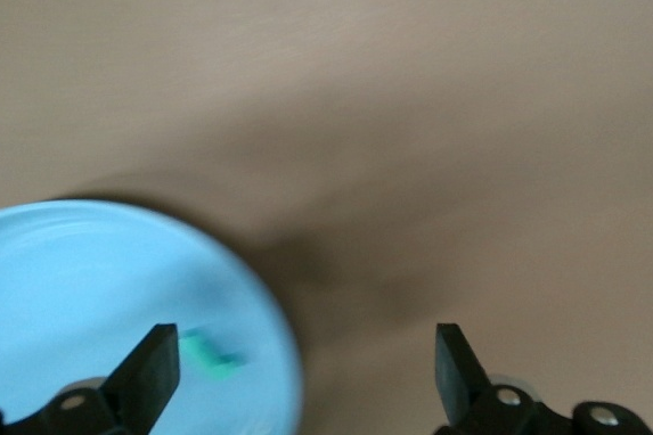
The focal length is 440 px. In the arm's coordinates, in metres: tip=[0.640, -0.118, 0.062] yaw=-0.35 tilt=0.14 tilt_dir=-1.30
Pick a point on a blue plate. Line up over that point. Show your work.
Blue plate: pixel (73, 278)
Spot straight below the gripper: (305, 257)
Gap right in the picture ≈ -0.116 m
Gap up in the picture ≈ -0.002 m
Picture right, in the arm's axes = (cos(yaw), sin(yaw)) = (cos(-0.35), sin(-0.35)) = (0.939, -0.343)
Picture up, in the arm's axes = (-sin(yaw), cos(yaw)) = (0.343, 0.939)
Move = gap right · picture right + gap up · picture up = -0.116 · (0.939, -0.343) + (-0.002) · (0.343, 0.939) = (-0.110, 0.038) m
Target = tip + move = (0.640, -0.118) + (-0.110, 0.038) = (0.530, -0.080) m
Length of the move = √((-0.110)² + 0.038²) = 0.116 m
Already lined up (within 0.02 m)? 0.116 ≥ 0.02, so no
